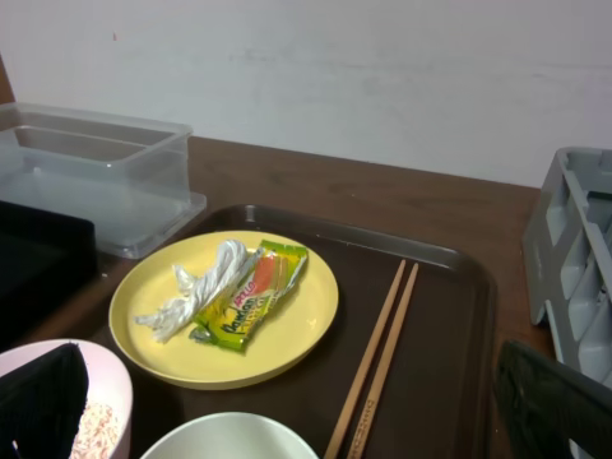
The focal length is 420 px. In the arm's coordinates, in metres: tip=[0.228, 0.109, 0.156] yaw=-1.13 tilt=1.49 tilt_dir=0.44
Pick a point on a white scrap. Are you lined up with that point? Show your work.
White scrap: at (184, 296)
Where the gripper would land, going straight down: below the picture
Error right in the picture ≈ -0.093 m
Error up in the picture ≈ 0.220 m
Picture right, in the arm's axes = (cos(yaw), sin(yaw)) = (cos(-1.13), sin(-1.13)) = (0.427, -0.904)
Picture up, in the arm's axes = (-sin(yaw), cos(yaw)) = (0.904, 0.427)
Move = error right * picture right + error up * picture up = -0.093 * (0.427, -0.904) + 0.220 * (0.904, 0.427) = (0.159, 0.178) m
Goal = tip + move = (0.228, 0.109) + (0.159, 0.178) = (0.387, 0.287) m
Distance to move = sqrt(0.159^2 + 0.178^2) = 0.239 m
Lined up (within 0.02 m)? 0.239 >= 0.02, so no
